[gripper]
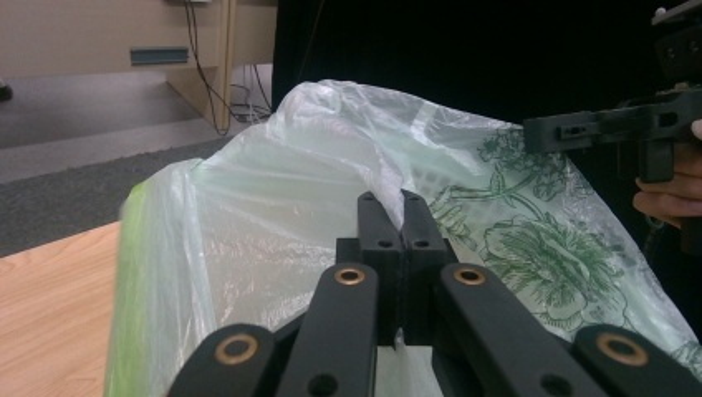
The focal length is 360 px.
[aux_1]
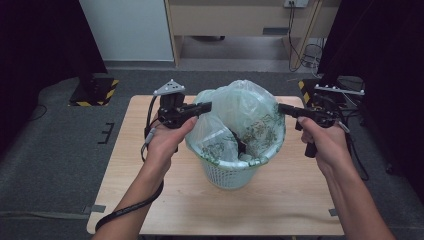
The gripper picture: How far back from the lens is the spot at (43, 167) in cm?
around 118 cm

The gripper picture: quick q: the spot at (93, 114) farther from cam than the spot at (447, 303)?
yes

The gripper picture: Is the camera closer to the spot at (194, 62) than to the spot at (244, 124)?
yes

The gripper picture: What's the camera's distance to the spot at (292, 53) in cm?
around 138 cm

